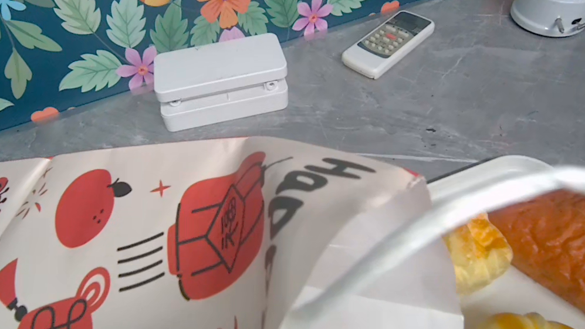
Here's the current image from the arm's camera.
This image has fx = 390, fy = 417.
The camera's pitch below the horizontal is 49°.
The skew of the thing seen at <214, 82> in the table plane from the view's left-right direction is 14°.
